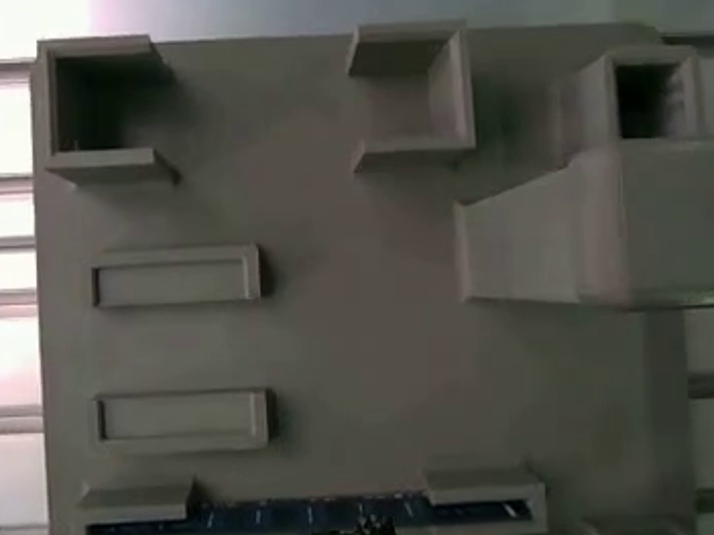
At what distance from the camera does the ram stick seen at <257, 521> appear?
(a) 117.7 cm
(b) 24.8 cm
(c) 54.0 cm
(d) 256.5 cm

b

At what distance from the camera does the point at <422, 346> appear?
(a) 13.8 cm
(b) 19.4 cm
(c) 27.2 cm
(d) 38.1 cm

c

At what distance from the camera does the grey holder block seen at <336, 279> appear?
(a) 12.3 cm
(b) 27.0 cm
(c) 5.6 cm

b

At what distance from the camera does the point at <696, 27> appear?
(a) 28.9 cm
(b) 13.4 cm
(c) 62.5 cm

a

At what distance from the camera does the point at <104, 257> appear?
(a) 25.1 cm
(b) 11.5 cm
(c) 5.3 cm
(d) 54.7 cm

a

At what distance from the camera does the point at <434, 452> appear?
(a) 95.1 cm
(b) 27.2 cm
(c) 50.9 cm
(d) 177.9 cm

b

